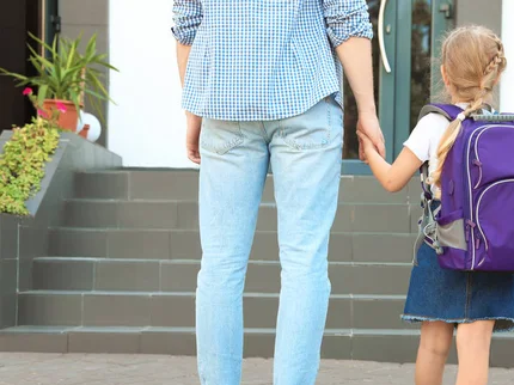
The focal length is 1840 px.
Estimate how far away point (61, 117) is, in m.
12.732
